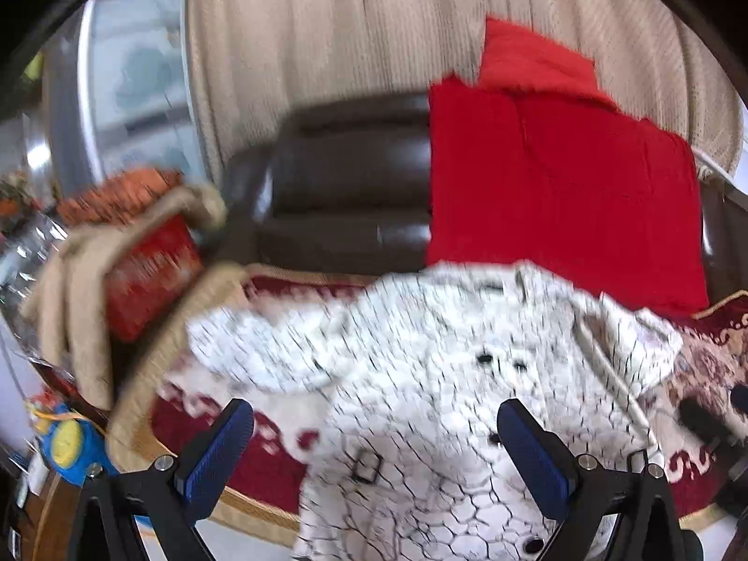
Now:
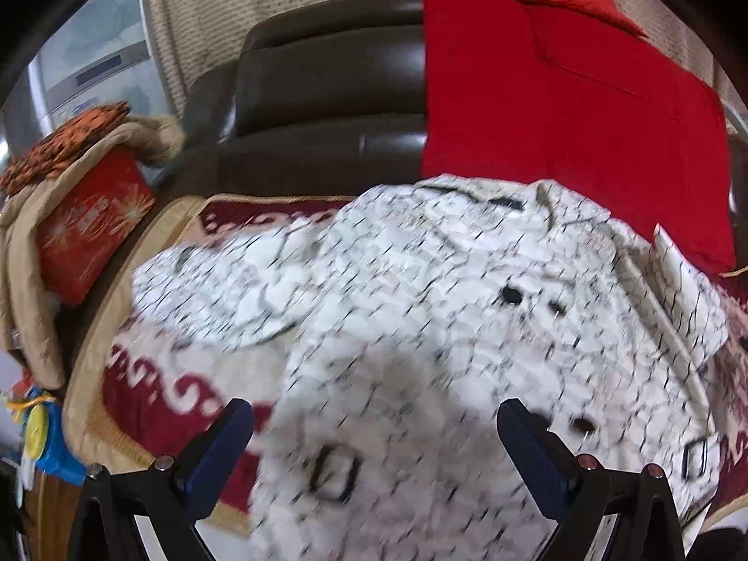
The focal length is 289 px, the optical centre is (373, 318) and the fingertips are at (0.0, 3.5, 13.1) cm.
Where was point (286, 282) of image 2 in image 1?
[330, 349]
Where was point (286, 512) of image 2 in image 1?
[332, 492]
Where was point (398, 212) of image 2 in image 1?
[406, 298]
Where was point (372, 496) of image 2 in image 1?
[389, 482]
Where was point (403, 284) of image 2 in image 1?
[411, 352]
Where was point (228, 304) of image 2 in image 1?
[284, 362]
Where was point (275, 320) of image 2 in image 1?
[323, 375]
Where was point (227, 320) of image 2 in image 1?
[285, 374]
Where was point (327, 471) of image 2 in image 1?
[362, 465]
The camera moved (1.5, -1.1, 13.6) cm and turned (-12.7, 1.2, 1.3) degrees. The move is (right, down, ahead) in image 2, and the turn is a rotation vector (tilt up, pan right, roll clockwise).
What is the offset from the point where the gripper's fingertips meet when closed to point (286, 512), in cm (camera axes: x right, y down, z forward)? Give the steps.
In image 1: (332, 492)
Lens distortion: too large to triangulate
Depth by eye ≈ 15.1 cm
Right of the camera ≈ -5.7 cm
Down from the camera ≈ 12.7 cm
Offset = (right, down, depth) - fingertips = (-5.7, 12.7, 15.1) - (0.0, 3.5, 13.1) = (-5.7, 9.2, 2.0) cm
If I closed now, would that point be between the fingertips? no
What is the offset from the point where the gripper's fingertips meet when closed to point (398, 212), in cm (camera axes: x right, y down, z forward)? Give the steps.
In image 1: (406, 298)
Lens distortion: too large to triangulate
Depth by eye ≈ 34.0 cm
Right of the camera ≈ 3.1 cm
Down from the camera ≈ -13.0 cm
Offset = (right, down, depth) - fingertips = (3.1, -13.0, 34.0) - (0.0, 3.5, 13.1) = (3.1, -16.5, 20.9) cm
If I closed now, would that point be between the fingertips? no
